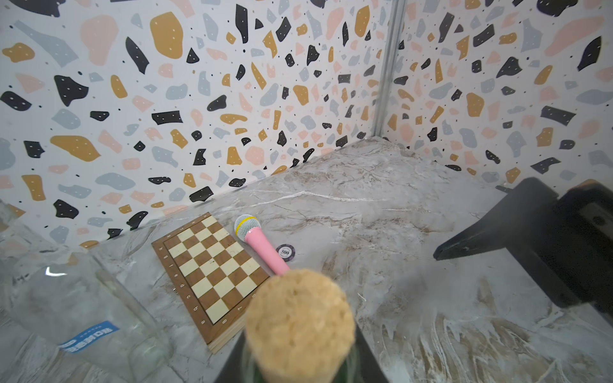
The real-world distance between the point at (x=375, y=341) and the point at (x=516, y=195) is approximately 25.8 cm.
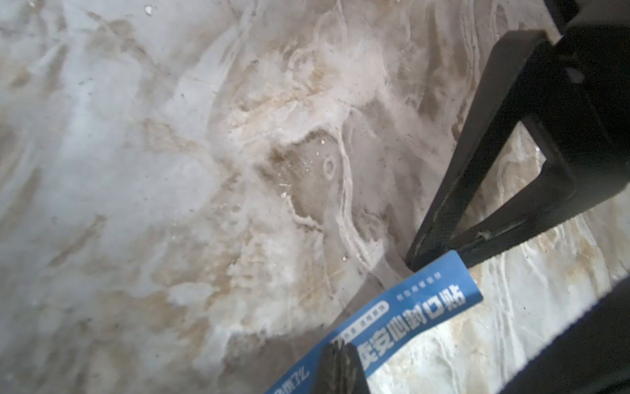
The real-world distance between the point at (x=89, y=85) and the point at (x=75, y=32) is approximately 2.1 cm.
